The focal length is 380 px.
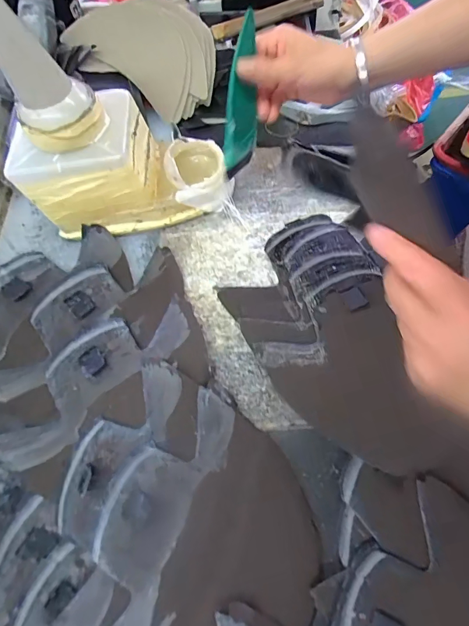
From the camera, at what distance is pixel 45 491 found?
0.40 meters

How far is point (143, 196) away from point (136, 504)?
0.919ft

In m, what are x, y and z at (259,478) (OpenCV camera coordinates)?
(0.026, 0.137, 0.367)

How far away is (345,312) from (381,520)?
0.567 ft

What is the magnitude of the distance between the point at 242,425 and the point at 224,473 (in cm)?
3.9

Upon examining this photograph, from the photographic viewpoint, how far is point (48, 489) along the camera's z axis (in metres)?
0.40

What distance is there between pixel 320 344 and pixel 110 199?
264 mm

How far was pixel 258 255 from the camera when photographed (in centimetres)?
42.8

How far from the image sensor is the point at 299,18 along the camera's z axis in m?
0.56

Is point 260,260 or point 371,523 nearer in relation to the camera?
point 371,523

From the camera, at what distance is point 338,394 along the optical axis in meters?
0.36

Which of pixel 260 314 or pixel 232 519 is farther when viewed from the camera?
pixel 260 314

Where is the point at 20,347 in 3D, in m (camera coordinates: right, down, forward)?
(-0.216, 0.026, 0.436)

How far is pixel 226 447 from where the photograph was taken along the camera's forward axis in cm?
36.8

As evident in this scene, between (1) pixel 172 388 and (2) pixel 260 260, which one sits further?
(2) pixel 260 260

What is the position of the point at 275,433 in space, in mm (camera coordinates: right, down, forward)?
(41, 104, 376)

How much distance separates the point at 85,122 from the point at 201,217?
162mm

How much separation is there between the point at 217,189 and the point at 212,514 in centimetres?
31.7

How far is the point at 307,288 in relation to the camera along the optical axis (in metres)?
0.39

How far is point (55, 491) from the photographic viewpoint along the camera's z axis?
0.40 m

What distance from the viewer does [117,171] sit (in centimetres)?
35.8
